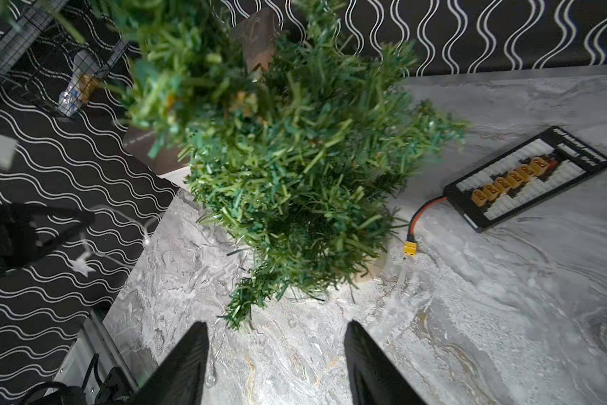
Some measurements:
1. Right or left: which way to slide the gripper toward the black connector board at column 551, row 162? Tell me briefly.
For the black connector board, it's right.
